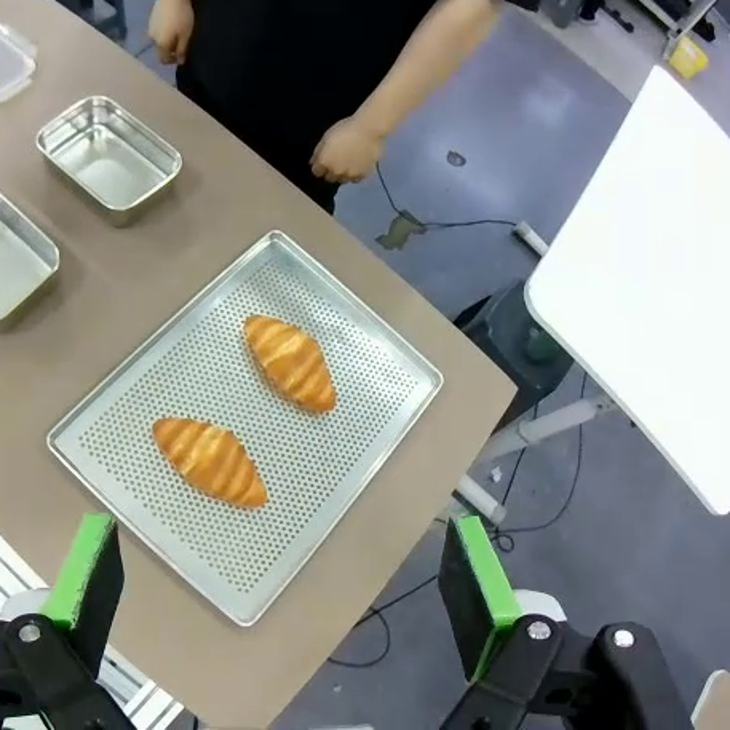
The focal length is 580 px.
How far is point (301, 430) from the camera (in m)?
0.69
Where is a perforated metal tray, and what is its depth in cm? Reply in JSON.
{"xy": [195, 371], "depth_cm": 68.1}
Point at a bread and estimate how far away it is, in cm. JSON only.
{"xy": [206, 454], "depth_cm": 60.2}
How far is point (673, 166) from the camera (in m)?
1.12
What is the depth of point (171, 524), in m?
0.61
